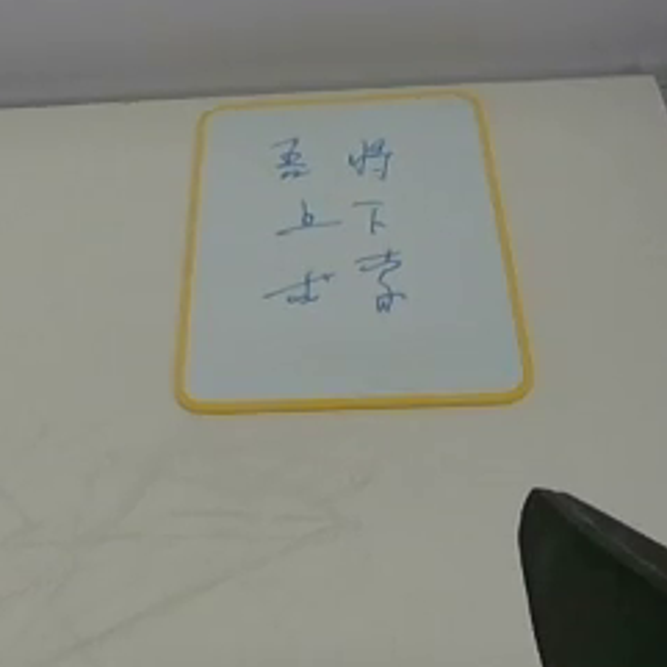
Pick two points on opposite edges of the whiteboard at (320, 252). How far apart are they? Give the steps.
True size ≈ 21.2 cm
Edge pixels: (186, 258), (507, 245)
Size in the image = √((507 - 186)² + (258 - 245)²) = 321 px
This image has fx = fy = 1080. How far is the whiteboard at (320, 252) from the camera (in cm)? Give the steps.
Depth = focal length · true size / size in the image = 1080 · 21.2 / 321 = 71.3 cm
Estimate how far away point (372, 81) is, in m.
0.850
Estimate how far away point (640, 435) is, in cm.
60.0
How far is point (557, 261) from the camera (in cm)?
69.5
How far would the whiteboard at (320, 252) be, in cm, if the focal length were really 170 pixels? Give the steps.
Depth = focal length · true size / size in the image = 170 · 21.2 / 321 = 11.2 cm
